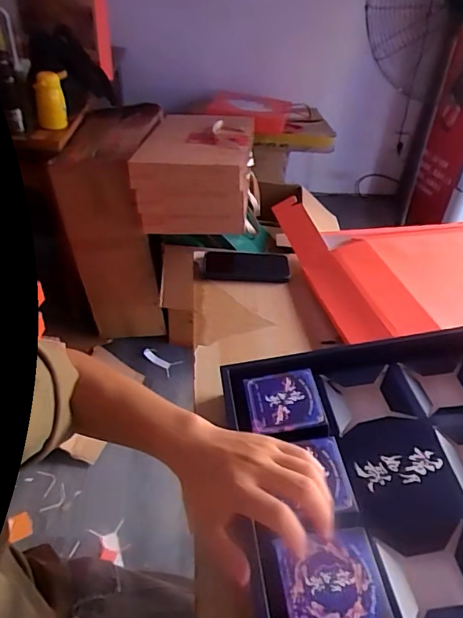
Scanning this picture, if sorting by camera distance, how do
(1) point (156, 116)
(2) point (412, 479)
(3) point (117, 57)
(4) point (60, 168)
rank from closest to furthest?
(2) point (412, 479), (4) point (60, 168), (1) point (156, 116), (3) point (117, 57)

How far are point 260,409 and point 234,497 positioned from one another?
0.547 feet

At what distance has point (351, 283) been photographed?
81.6 cm

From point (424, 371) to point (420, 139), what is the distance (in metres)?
2.072

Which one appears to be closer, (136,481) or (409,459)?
(409,459)

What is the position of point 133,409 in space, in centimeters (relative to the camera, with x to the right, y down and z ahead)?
(-10.2, 10.5, 49.8)

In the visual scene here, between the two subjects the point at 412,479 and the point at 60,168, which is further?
the point at 60,168

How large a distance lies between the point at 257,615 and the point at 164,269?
119.6 centimetres

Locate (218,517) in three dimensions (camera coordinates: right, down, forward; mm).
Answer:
(-11, 176, 404)

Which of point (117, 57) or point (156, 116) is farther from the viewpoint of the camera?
point (117, 57)

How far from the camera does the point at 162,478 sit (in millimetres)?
1344

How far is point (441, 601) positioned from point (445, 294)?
1.632 feet

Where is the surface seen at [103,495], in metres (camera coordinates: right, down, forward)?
(-0.348, 0.505, 1.299)

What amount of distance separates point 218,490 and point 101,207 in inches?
45.10

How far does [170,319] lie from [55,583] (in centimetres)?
112.3

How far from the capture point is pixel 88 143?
134.8 cm

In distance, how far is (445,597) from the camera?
1.376ft

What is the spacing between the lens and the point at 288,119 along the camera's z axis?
207.7 cm

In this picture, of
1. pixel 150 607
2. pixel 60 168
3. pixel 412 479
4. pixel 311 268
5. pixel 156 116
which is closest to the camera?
pixel 412 479

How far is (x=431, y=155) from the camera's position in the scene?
7.492ft

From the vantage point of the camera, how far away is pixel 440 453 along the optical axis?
504mm

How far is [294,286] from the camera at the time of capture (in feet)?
2.761

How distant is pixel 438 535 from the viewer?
17.96 inches
